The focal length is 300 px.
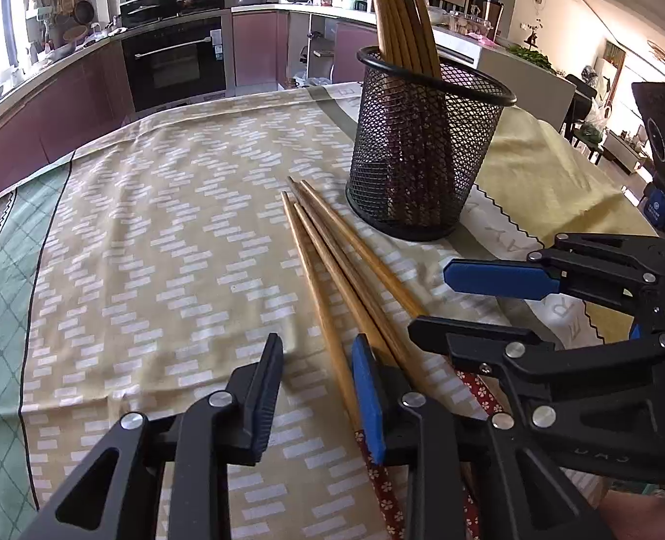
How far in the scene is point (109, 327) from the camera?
0.121 meters

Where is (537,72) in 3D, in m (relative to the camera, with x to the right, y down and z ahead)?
(0.611, -0.570, 0.576)

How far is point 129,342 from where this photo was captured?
0.118 m

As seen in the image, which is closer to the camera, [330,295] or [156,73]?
[330,295]

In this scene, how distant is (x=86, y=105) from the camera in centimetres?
101.0

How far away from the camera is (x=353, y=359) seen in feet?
0.384

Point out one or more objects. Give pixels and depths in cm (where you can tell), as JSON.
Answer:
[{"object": "loose chopsticks", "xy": [339, 284], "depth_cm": 14.9}, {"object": "tablecloth", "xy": [143, 253], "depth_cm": 15.2}, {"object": "mesh holder", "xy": [427, 146]}]

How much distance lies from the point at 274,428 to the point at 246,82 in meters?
2.502

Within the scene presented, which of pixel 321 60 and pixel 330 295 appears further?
pixel 321 60

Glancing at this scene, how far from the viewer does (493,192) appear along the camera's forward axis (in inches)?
8.79

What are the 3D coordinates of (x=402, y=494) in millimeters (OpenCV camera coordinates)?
(29, 89, 93)

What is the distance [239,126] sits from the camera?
9.89 inches

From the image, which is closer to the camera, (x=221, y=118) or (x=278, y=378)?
(x=278, y=378)

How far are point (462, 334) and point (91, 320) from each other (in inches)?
7.03

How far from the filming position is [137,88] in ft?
5.147

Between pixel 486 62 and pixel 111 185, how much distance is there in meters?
0.777

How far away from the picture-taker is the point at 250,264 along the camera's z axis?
0.511ft

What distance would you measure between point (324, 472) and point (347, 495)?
0.045 feet
